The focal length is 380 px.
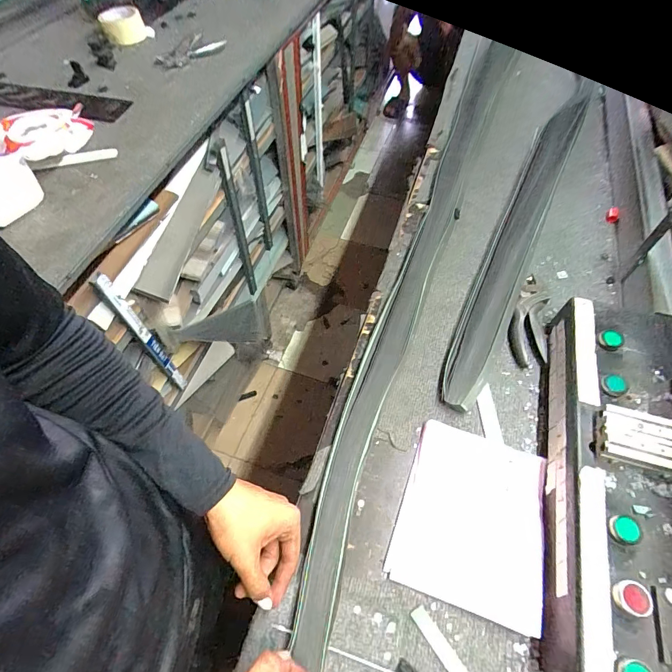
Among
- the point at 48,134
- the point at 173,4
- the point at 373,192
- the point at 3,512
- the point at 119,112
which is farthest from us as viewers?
the point at 373,192

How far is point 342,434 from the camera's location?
0.532 meters

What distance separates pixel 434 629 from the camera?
41.8 centimetres

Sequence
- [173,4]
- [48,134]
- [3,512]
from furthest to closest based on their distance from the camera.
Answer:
1. [173,4]
2. [48,134]
3. [3,512]

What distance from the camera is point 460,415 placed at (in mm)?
542

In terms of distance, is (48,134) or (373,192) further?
(373,192)

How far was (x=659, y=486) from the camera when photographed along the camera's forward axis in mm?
411

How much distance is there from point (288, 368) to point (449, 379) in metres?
1.155

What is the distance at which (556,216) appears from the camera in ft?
2.483

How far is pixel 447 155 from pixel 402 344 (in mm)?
531

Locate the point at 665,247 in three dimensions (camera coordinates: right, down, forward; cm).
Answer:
(49.5, -13.2, 57.3)

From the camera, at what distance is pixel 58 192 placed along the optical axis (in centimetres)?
62.0

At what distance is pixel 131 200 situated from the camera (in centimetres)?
61.3

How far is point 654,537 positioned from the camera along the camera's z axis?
1.275 feet

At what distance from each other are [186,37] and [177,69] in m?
0.125

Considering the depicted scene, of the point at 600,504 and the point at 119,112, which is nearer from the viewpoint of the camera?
the point at 600,504

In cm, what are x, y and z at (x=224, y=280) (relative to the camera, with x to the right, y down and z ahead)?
(-33.1, -16.6, 113.4)

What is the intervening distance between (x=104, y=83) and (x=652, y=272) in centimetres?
101.9

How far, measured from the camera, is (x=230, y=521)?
1.229 ft

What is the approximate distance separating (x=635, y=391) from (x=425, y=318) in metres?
0.293

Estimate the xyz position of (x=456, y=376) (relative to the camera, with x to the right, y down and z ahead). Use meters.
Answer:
(0.178, 0.060, 0.564)

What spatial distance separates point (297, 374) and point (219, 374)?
0.351 metres

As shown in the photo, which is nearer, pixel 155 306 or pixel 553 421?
pixel 553 421
